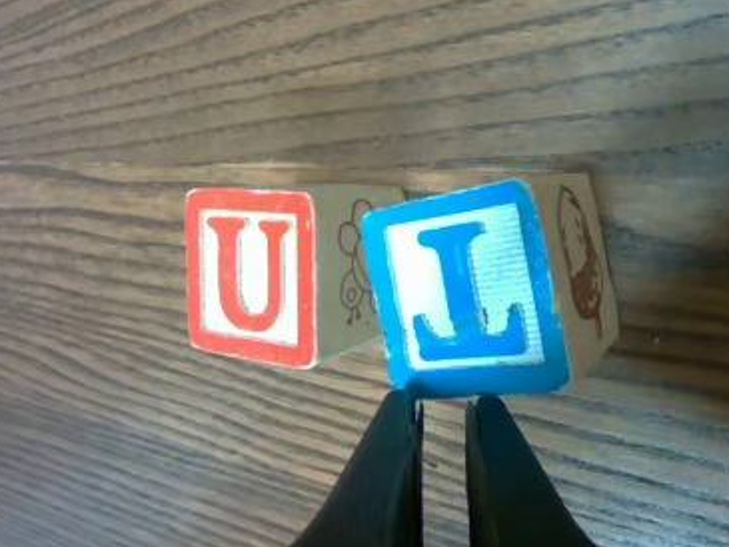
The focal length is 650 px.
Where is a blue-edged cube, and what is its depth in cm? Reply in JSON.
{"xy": [496, 304], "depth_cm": 9.3}
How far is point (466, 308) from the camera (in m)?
0.095
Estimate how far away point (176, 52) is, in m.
0.164
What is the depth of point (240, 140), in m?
0.155
